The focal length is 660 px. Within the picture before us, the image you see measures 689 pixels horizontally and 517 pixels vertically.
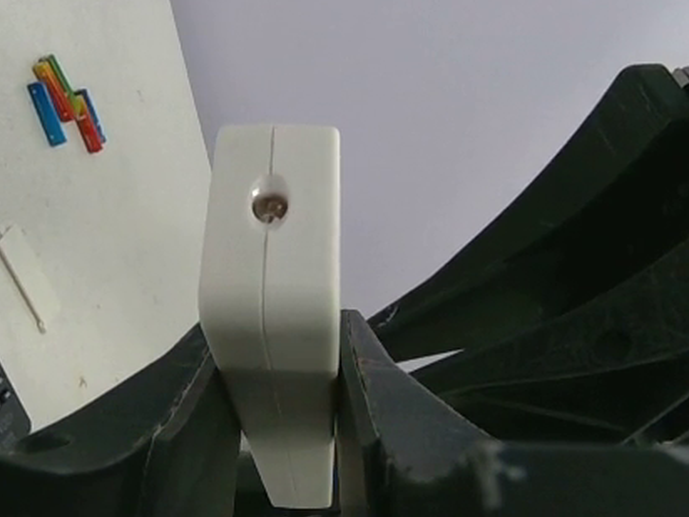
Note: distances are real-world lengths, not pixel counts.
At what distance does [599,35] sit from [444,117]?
0.205 metres

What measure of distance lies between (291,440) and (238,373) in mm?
42

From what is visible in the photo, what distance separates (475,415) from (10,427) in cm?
21.8

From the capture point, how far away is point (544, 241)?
0.179 m

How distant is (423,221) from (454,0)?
10.62 inches

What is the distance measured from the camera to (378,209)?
830 millimetres

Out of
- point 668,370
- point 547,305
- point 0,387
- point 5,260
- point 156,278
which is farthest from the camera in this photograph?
point 156,278

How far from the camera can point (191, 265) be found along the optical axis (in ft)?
2.161

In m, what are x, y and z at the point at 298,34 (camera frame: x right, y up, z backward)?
(-0.058, 0.279, -0.810)

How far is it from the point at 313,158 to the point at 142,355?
0.443 m

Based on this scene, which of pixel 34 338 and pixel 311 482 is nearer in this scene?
pixel 311 482

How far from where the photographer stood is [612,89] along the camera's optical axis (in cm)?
16.6

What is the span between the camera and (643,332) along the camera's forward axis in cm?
15.2

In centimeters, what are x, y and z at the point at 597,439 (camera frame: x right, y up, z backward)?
(7.1, -5.1, -18.8)

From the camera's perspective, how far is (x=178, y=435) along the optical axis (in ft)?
0.253

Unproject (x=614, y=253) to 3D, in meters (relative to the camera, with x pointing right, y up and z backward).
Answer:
(0.076, 0.001, -0.188)

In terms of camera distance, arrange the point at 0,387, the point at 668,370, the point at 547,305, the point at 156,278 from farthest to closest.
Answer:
the point at 156,278 > the point at 0,387 > the point at 547,305 > the point at 668,370

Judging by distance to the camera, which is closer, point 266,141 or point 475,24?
point 266,141

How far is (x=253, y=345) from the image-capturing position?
0.316ft

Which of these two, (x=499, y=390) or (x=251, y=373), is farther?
(x=499, y=390)

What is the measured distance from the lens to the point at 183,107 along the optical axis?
74.6 centimetres

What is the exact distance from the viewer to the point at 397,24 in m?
0.801

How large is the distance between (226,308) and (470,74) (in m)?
0.769
